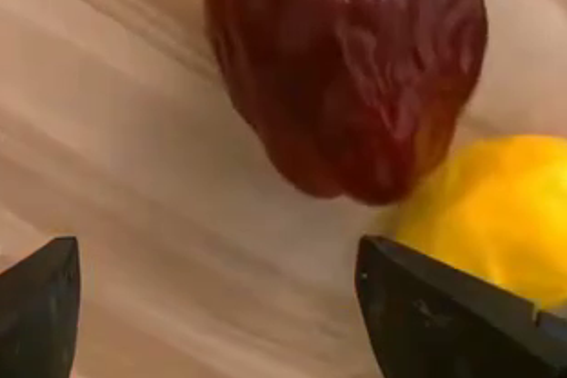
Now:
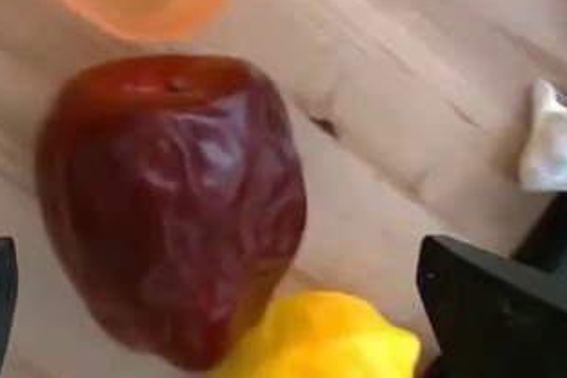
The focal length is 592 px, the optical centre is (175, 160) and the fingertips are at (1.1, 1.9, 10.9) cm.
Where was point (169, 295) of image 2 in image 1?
[350, 115]
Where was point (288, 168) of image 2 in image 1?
out of view
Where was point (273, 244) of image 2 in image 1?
[454, 59]
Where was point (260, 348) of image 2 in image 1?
[448, 187]
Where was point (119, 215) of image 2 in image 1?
[291, 34]
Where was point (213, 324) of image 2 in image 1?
[398, 145]
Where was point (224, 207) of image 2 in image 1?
[398, 13]
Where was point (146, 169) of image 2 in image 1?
out of view
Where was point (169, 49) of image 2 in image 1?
out of view
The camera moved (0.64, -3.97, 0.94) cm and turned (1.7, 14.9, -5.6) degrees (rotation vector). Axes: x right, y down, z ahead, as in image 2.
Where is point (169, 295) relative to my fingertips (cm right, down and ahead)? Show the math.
In image 1: (350, 115)
Lens distortion: small
Corrected for the turn = (350, 115) rotated by (-1.7, -14.9, 5.6) degrees = (194, 143)
Disparity in y = 143 - 295 = -152 px
Pixels from centre = 143 - 160 = -17 px
Depth = (focal length · move down - pixels from centre · move ahead) / disparity = (592 · (-3.97) - (-17) · 0.94) / (-152) = (-2350.24 - (-15.98)) / (-152) = -2334.26 / (-152) = 15.4 cm
Right of the camera = (x - centre x) · depth / focal length = (169 - 175) · 15.4 / 592 = -0.2 cm
Down from the camera = (y - centre y) · depth / focal length = (295 - 160) · 15.4 / 592 = 3.5 cm
From the fingertips = (right, down, depth) - fingertips = (-0.2, 3.5, 15.4) - (1.1, 1.9, 10.9) = (-1.3, 1.6, 4.5) cm
Between the fingers? no
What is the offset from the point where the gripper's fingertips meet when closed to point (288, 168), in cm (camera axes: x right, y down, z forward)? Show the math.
In image 1: out of view, so can't triangulate
Estimated depth ≈ 16.1 cm
Right of the camera = (x - centre x) · depth / focal length = (288 - 175) · 16.1 / 592 = 3.1 cm
Down from the camera = (y - centre y) · depth / focal length = (168 - 160) · 16.1 / 592 = 0.2 cm
From the fingertips = (right, down, depth) - fingertips = (3.1, 0.2, 16.1) - (1.1, 1.9, 10.9) = (2.0, -1.7, 5.2) cm
Between the fingers? no
